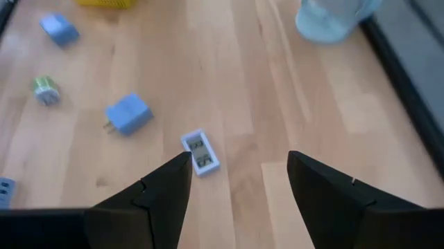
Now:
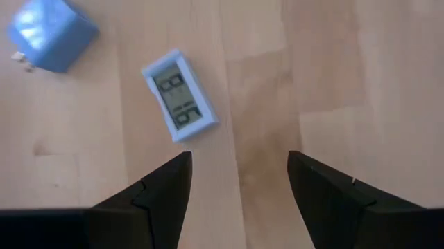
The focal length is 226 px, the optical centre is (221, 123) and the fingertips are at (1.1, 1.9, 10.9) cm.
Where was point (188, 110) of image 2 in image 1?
[205, 159]
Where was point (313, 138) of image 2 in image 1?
[269, 176]
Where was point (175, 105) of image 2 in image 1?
[198, 156]
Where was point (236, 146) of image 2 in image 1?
[230, 180]
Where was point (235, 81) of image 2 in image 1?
[229, 146]
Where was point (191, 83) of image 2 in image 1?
[207, 145]
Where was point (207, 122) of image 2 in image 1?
[215, 164]
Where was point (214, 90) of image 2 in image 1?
[217, 150]
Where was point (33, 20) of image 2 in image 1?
[124, 107]
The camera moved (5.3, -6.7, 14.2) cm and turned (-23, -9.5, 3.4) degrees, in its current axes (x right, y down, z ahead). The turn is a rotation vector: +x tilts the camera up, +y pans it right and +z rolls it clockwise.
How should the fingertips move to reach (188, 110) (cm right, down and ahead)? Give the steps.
In image 1: (205, 159)
Lens distortion: small
Corrected for the turn = (205, 159) rotated by (23, 9.5, -3.4) degrees = (243, 66)
Disparity in x = 243 - 188 = 55 px
Pixels from centre = 243 - 221 = 22 px
Depth = (focal length * move right - pixels from centre * move ahead) / disparity = (226 * 5.3 - 22 * 14.2) / 55 = (1197.8 - 312.4) / 55 = 885.4 / 55 = 16.1 cm
Right of the camera = (x - centre x) * depth / focal length = (188 - 221) * 16.1 / 226 = -2.4 cm
Down from the camera = (y - centre y) * depth / focal length = (110 - 123) * 16.1 / 226 = -0.9 cm
From the fingertips = (right, down, depth) - fingertips = (-2.4, -0.9, 16.1) - (1.1, 1.9, 10.9) = (-3.5, -2.8, 5.2) cm
Is that point where the fingertips would close? no
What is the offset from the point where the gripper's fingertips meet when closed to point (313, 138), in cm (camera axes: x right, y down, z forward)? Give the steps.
In image 1: (269, 176)
Lens distortion: small
Corrected for the turn = (269, 176) rotated by (23, 9.5, -3.4) degrees = (310, 80)
Disparity in y = 80 - 138 = -58 px
Pixels from centre = 80 - 123 = -43 px
Depth = (focal length * move down - pixels from centre * move ahead) / disparity = (226 * (-6.7) - (-43) * 14.2) / (-58) = (-1514.2 - (-610.6)) / (-58) = -903.6 / (-58) = 15.6 cm
Right of the camera = (x - centre x) * depth / focal length = (313 - 221) * 15.6 / 226 = 6.4 cm
Down from the camera = (y - centre y) * depth / focal length = (138 - 123) * 15.6 / 226 = 1.0 cm
From the fingertips = (right, down, depth) - fingertips = (6.4, 1.0, 15.6) - (1.1, 1.9, 10.9) = (5.3, -0.9, 4.7) cm
Is that point where the fingertips would close? no
